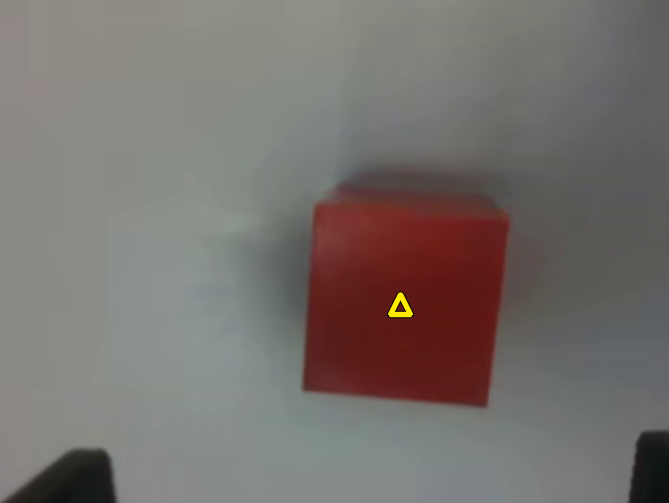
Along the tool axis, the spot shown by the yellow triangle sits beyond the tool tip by 42 mm.
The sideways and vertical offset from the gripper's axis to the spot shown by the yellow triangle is 9 mm right and 14 mm up.
